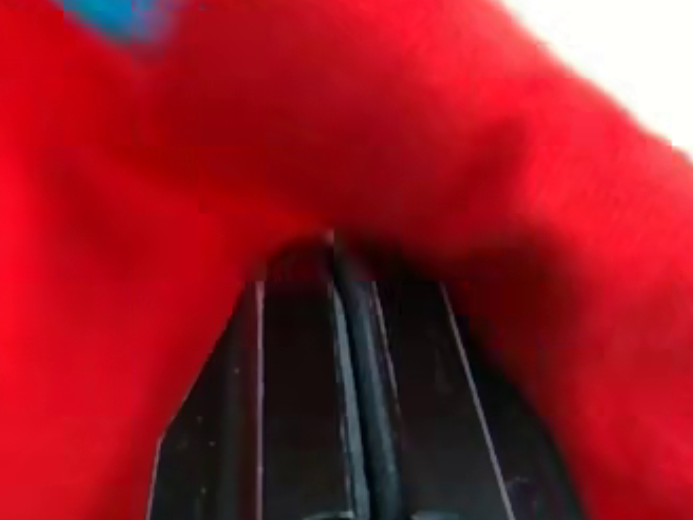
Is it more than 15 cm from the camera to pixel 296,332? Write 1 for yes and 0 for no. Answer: 0
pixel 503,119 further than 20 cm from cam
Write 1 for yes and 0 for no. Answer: 0
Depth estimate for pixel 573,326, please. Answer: 6.9 cm
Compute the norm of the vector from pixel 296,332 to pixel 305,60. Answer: 2.4 cm
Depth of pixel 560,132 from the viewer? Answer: 7.0 cm
